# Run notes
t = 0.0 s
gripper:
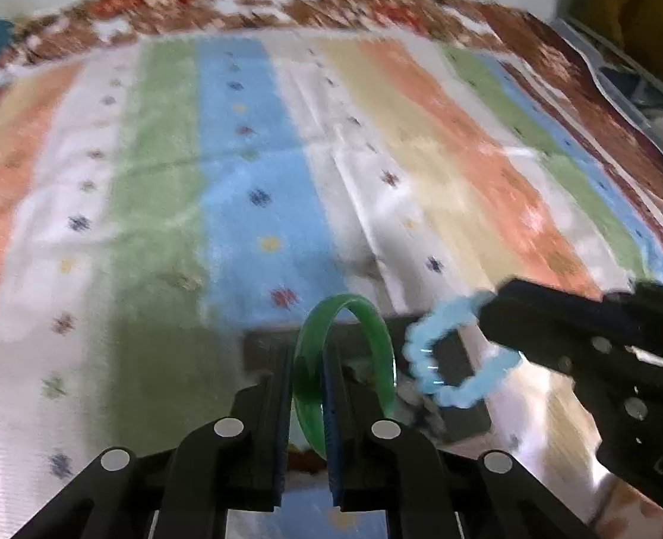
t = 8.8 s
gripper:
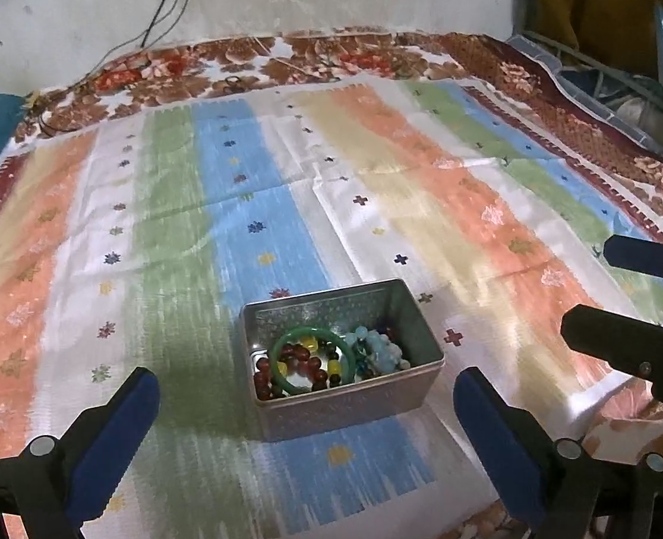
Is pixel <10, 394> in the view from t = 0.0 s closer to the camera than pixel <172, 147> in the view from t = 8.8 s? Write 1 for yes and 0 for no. 1
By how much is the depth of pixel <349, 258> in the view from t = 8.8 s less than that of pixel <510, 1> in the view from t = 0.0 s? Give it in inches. 18.5 inches.
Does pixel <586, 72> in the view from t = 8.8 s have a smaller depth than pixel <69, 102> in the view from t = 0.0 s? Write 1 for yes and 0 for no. 0
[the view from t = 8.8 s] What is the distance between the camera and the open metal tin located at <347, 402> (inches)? Approx. 9.7 inches.
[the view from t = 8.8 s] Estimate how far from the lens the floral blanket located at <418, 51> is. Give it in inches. Approx. 37.7 inches.
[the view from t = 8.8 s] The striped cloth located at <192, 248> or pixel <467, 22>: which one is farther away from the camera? Pixel <467, 22>.
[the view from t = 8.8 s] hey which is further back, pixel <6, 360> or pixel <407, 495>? Pixel <6, 360>.
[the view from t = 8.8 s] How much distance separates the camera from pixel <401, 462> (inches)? Approx. 9.9 inches.
